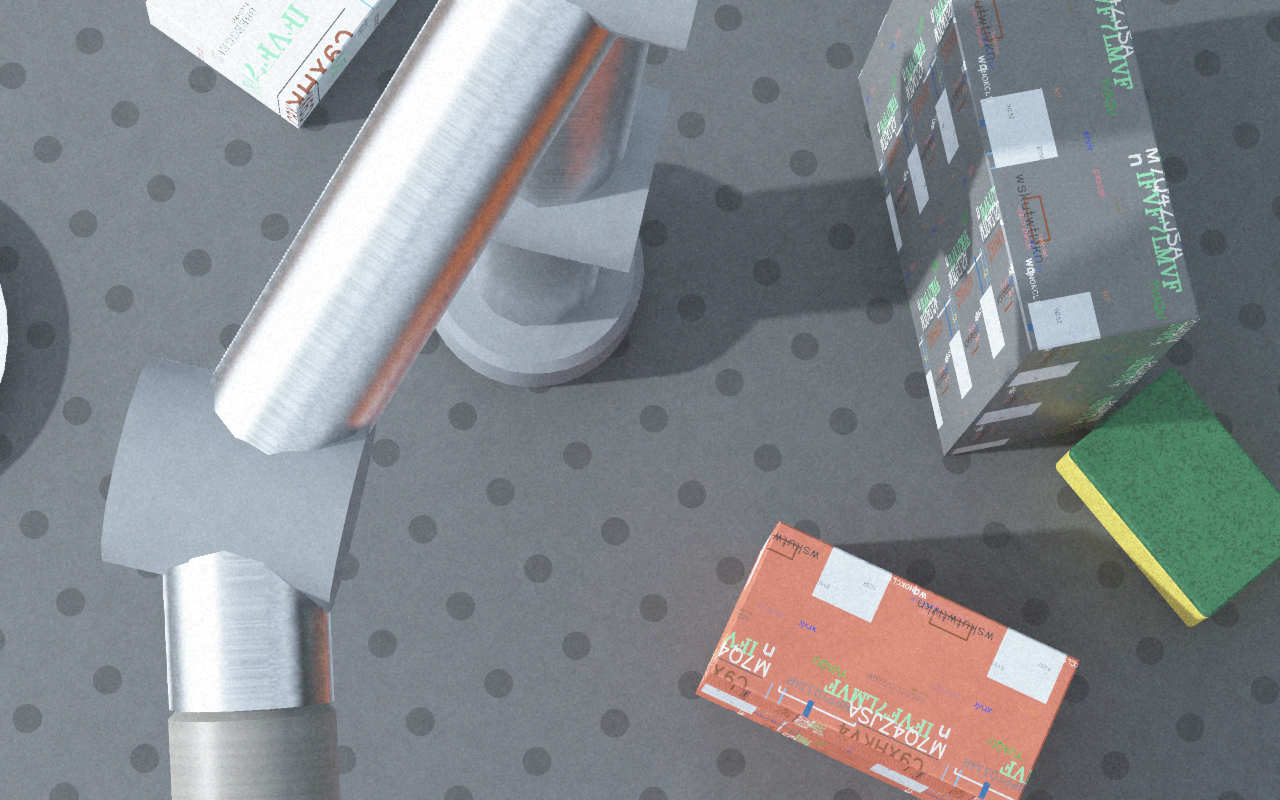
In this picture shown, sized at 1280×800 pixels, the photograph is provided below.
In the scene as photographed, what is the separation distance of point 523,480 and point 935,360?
174 millimetres

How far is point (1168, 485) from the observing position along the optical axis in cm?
140.7

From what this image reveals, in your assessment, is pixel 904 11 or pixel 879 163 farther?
pixel 879 163

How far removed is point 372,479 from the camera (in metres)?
1.423

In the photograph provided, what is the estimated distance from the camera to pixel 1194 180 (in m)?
1.470

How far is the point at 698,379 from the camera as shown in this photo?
1.440 metres

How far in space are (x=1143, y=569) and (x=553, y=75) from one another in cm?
48.0

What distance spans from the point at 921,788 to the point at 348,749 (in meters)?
0.229

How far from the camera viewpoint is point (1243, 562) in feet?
4.602

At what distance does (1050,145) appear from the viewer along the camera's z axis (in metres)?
1.253

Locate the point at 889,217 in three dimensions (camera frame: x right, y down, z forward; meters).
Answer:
(0.104, -0.076, 1.458)

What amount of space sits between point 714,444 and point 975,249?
0.182 m

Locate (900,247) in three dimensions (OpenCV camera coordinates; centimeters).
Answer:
(10.8, -6.3, 144.7)

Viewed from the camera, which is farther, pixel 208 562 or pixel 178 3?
pixel 178 3

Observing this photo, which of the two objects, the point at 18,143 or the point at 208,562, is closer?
the point at 208,562

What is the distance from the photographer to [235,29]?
4.676 feet

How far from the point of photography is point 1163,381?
4.643ft

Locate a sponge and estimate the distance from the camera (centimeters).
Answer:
(1178, 497), 140.6 centimeters
